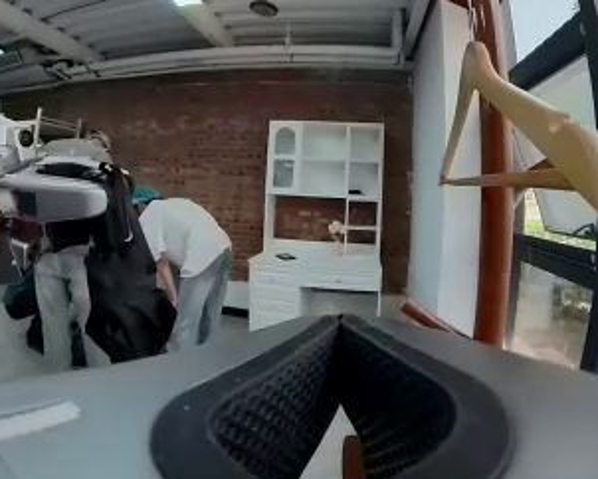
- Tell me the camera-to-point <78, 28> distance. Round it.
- Roughly 242 centimeters from the viewpoint.
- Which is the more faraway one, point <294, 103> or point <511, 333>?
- Probably point <294, 103>.
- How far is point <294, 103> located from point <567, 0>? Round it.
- About 234 centimeters.
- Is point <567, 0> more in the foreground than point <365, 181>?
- Yes
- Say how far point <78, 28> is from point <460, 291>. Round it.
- 429 centimeters
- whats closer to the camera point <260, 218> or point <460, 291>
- The closer one is point <460, 291>.
